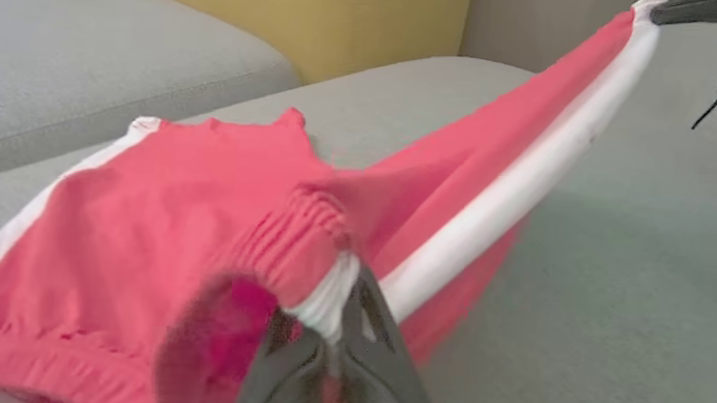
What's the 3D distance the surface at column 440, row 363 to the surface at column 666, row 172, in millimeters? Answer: 326
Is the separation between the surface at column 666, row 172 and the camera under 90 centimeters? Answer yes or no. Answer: yes
